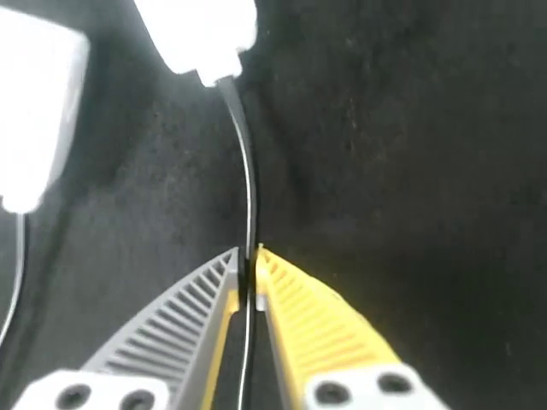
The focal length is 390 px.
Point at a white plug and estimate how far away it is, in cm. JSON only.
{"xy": [44, 55], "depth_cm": 9.8}
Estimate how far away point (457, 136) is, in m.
0.124
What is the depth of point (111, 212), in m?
0.134
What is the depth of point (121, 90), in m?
0.125
